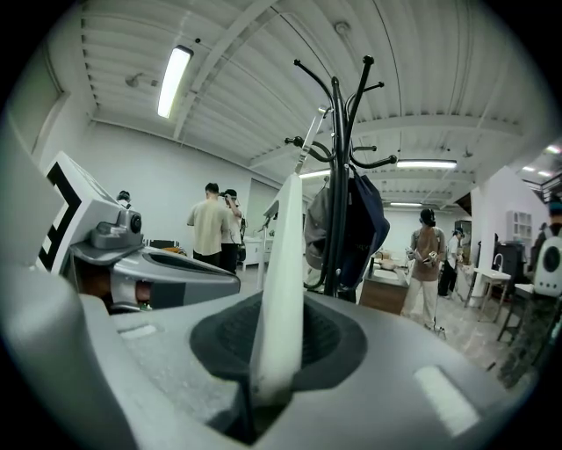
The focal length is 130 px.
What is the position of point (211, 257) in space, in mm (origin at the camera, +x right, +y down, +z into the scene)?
(-843, 413, 1447)

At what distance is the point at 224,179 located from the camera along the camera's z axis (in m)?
3.223

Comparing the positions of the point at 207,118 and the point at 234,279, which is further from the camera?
the point at 207,118

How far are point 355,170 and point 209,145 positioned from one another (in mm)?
3433

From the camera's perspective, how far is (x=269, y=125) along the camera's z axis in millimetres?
2062

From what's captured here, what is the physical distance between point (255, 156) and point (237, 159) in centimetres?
47.4

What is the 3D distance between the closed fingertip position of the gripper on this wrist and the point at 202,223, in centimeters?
149.7

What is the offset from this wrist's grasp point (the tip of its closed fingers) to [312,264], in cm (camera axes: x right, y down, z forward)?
(11.2, 8.6, 32.9)

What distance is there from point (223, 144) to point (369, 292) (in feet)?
12.621

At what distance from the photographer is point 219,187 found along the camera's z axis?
316.1 centimetres

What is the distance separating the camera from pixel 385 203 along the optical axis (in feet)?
12.346

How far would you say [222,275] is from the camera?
0.112m

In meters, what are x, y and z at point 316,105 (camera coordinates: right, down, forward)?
(0.508, -1.707, 1.506)

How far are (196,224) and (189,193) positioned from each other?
6.178 feet

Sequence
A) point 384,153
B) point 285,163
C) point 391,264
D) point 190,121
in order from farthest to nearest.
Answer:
point 285,163 → point 384,153 → point 190,121 → point 391,264

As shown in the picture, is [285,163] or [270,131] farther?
[285,163]

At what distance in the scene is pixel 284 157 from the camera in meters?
3.090

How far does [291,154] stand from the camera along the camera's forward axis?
8.616ft

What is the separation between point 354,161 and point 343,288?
1.034 ft

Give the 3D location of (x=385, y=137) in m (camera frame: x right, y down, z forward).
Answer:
(1.847, -1.535, 1.744)

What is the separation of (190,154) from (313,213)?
345.8 cm

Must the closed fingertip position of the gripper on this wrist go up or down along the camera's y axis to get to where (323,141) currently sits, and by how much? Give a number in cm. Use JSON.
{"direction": "up", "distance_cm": 150.9}

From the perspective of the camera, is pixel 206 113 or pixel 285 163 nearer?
pixel 206 113

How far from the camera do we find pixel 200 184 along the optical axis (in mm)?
2792

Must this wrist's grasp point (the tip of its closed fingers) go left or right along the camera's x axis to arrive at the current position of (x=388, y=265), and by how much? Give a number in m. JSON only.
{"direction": "right", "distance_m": 1.606}

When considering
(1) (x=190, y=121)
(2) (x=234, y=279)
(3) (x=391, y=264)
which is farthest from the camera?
(1) (x=190, y=121)

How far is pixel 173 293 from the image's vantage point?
0.223 feet
